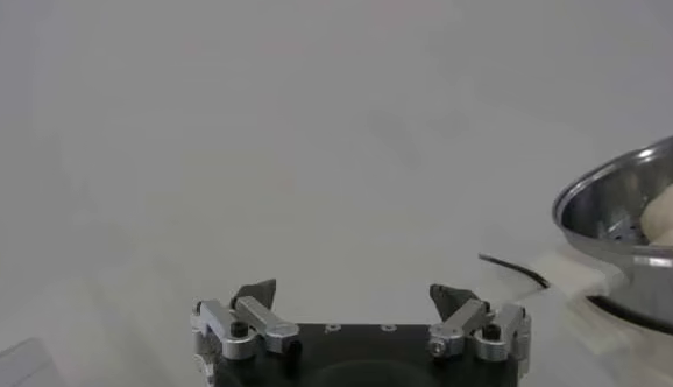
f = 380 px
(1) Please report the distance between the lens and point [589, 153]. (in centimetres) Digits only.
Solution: 64.2
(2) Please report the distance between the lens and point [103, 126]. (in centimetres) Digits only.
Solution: 62.4
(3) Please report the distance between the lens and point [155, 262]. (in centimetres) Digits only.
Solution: 66.0
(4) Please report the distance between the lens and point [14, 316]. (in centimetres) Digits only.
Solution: 66.4
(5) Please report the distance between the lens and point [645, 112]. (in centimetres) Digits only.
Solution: 63.0
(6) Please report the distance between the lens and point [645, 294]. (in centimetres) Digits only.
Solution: 30.6
